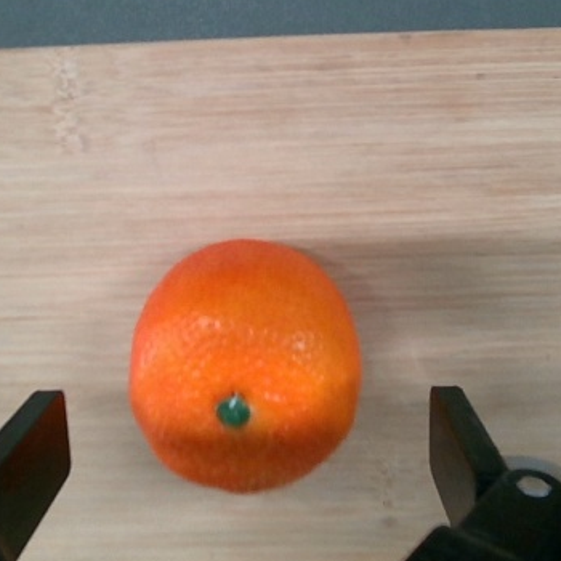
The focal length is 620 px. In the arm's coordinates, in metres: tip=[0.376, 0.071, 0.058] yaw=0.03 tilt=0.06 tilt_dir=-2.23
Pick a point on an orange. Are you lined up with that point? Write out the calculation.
Orange: pixel (244, 367)
Spot straight below the gripper: (251, 429)
Error right in the picture ~ 0.000 m
Error up in the picture ~ 0.018 m
Picture right, in the arm's axes = (cos(yaw), sin(yaw)) = (cos(0.03), sin(0.03)) = (1.000, 0.030)
Picture up, in the arm's axes = (-sin(yaw), cos(yaw)) = (-0.030, 1.000)
Move = error right * picture right + error up * picture up = 0.000 * (1.000, 0.030) + 0.018 * (-0.030, 1.000) = (-0.001, 0.018) m
Target = tip + move = (0.376, 0.071) + (-0.001, 0.018) = (0.375, 0.089) m
Length of the move = sqrt((-0.001)**2 + 0.018**2) = 0.018 m
Lined up (within 0.02 m)? 0.018 < 0.02, so yes
